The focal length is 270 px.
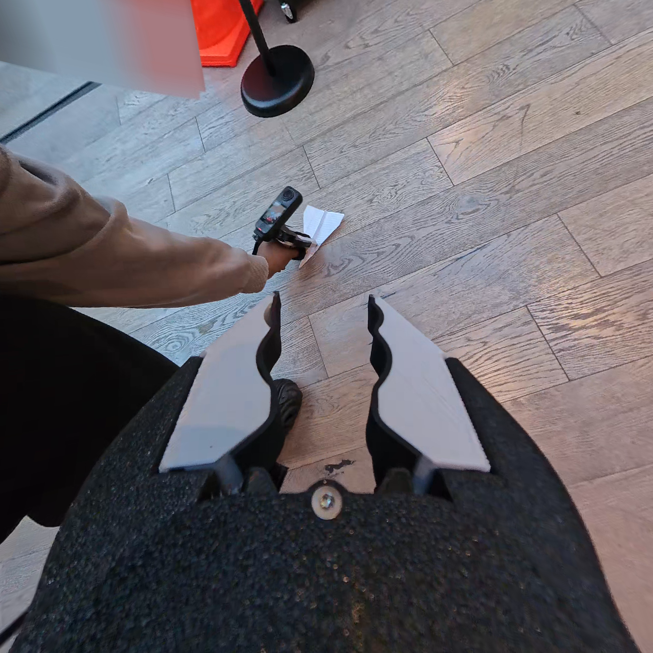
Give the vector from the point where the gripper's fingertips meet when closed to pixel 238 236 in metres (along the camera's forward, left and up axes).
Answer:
(0.643, 0.255, 0.247)

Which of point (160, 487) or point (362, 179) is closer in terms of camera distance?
point (160, 487)

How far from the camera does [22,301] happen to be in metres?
0.236

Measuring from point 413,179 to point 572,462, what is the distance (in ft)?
2.278

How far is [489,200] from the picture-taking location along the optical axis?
2.101 feet

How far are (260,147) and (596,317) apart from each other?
37.68 inches

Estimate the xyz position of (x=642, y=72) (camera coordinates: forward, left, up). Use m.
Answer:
(0.614, -0.710, 0.570)

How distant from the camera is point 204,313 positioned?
30.26 inches

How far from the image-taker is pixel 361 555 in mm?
45

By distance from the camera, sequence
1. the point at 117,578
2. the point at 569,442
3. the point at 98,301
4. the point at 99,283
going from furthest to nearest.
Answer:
the point at 569,442
the point at 98,301
the point at 99,283
the point at 117,578

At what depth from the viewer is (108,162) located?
1.004 m

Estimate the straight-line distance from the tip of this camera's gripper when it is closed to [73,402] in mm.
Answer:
189

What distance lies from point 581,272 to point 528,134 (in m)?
0.357

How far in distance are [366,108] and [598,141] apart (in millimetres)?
559

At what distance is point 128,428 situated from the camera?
0.070 metres

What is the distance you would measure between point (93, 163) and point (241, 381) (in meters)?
1.412

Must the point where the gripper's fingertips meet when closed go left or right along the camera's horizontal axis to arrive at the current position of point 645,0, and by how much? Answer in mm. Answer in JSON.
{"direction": "right", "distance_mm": 750}

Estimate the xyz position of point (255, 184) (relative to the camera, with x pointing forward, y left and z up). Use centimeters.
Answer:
(81.8, 21.1, 42.3)

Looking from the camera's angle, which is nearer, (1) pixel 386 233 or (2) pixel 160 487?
(2) pixel 160 487

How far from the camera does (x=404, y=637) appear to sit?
0.123 ft

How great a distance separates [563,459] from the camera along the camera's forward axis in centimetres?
50.8

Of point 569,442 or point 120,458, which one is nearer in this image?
point 120,458

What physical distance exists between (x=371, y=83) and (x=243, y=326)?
0.993m

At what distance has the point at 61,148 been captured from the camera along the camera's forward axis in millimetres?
1094

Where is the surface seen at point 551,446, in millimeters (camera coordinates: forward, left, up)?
(517, -425, -226)

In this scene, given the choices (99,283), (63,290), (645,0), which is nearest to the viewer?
(63,290)

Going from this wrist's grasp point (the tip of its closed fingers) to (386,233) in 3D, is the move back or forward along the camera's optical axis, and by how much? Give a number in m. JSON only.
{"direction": "forward", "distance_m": 0.534}
